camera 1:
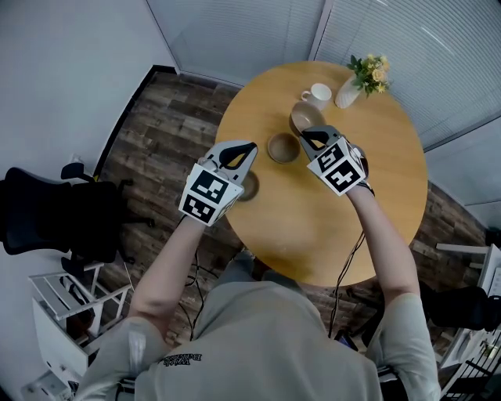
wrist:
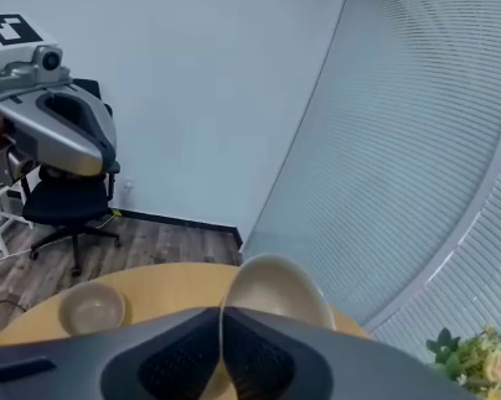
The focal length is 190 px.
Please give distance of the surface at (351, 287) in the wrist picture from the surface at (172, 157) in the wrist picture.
They're about 138.2 cm apart.
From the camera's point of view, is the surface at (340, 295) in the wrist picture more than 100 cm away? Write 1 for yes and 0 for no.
0
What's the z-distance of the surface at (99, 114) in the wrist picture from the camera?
It's roughly 13.1 cm from the lens.
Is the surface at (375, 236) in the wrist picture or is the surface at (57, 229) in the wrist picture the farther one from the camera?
The surface at (57, 229) in the wrist picture, it's more distant.
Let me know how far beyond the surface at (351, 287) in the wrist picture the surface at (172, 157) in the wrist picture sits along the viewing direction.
My estimate is 61.2 cm.
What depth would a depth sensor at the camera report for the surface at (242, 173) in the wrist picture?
Roughly 152.3 cm from the viewpoint.
